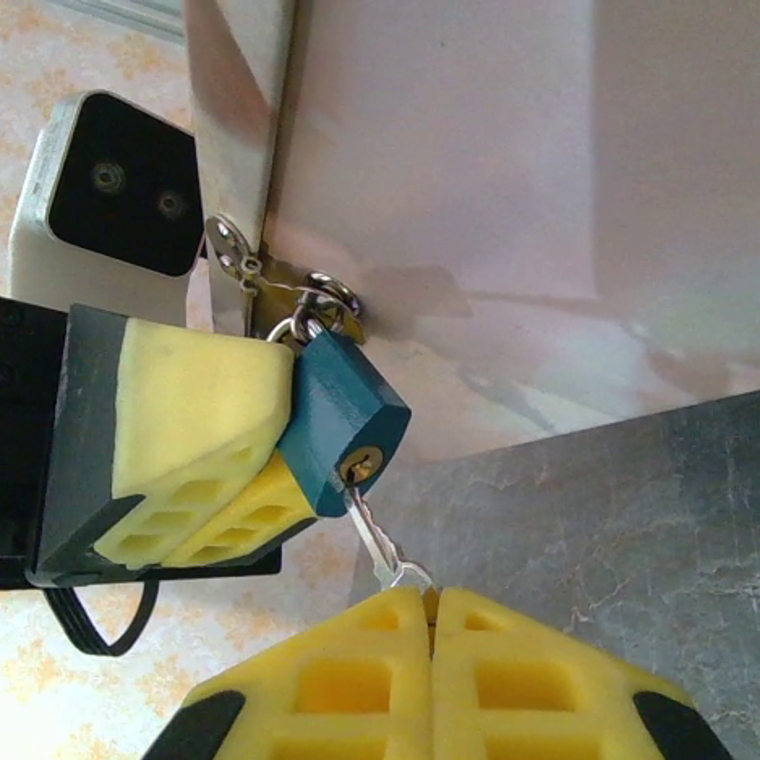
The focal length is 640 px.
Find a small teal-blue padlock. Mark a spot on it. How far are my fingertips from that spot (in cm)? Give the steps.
Where the fingertips would meet: pixel (440, 621), depth: about 9.3 cm
Small teal-blue padlock: pixel (350, 420), depth: about 10.5 cm
Ahead = object depth - fingertip depth = 10.5 - 9.3 = 1.2 cm
Right of the fingertips: about -1.5 cm
Down from the fingertips: about -2.9 cm
Total distance = sqrt(ahead^2 + right^2 + down^2) = sqrt(1.2^2 + (-1.5)^2 + (-2.9)^2) = 3.5 cm
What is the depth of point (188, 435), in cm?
11.6
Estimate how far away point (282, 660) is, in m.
0.070
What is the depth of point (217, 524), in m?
0.137
